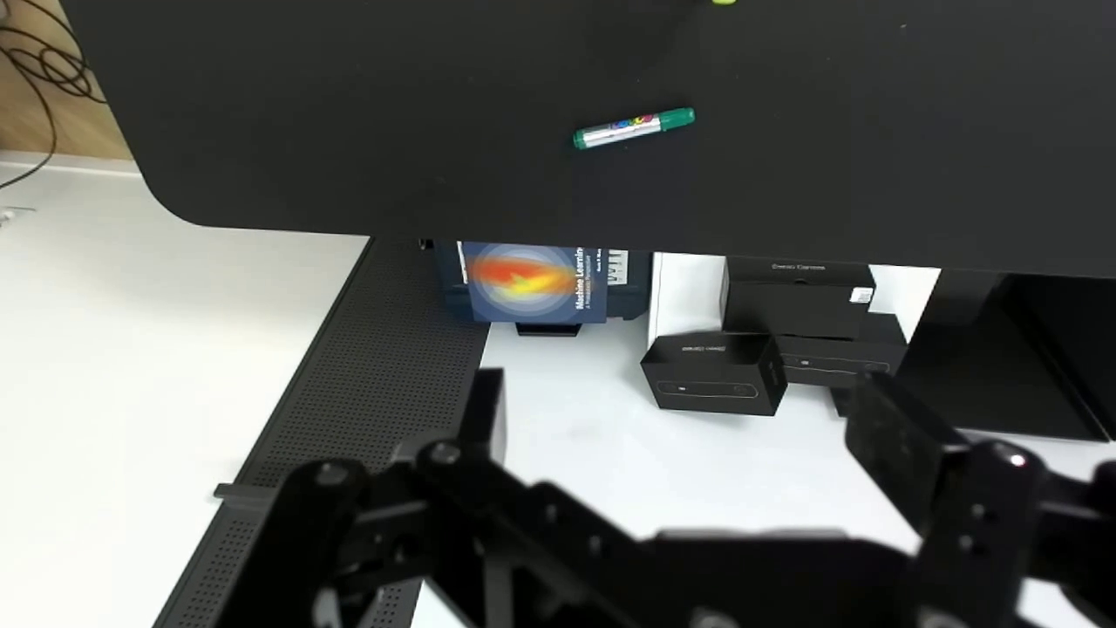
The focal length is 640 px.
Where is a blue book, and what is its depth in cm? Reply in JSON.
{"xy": [533, 283], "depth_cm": 107.6}
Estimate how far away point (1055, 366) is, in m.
1.142
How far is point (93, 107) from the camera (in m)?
1.520
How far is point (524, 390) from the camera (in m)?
1.118
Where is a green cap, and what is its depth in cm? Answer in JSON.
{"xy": [678, 117], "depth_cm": 61.9}
